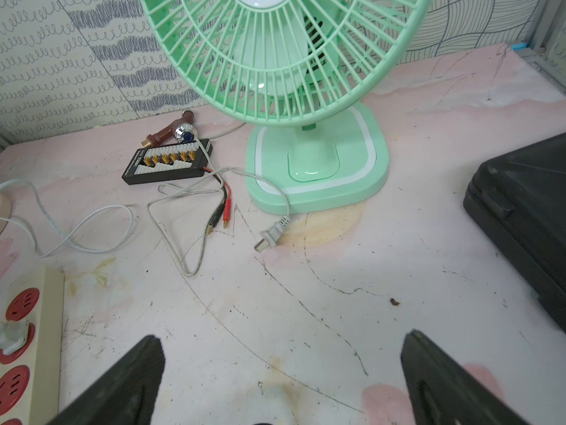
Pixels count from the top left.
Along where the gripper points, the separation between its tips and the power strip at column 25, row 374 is 0.09 m.
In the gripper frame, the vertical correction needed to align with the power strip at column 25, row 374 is 0.17 m down.
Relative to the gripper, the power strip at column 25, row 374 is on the left.
